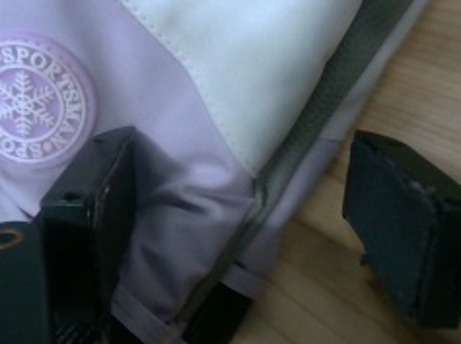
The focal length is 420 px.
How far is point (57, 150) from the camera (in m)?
0.095
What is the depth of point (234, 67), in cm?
8.5
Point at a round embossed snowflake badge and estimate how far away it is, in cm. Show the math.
Position in the image: (32, 92)
Edge pixels: (33, 37), (33, 162)
Size in the image = 162 - 37 = 125 px
Actual size: about 2.7 cm
Depth = focal length * actual size / size in the image = 420 * 2.7 / 125 = 9.1 cm
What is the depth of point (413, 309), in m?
0.070
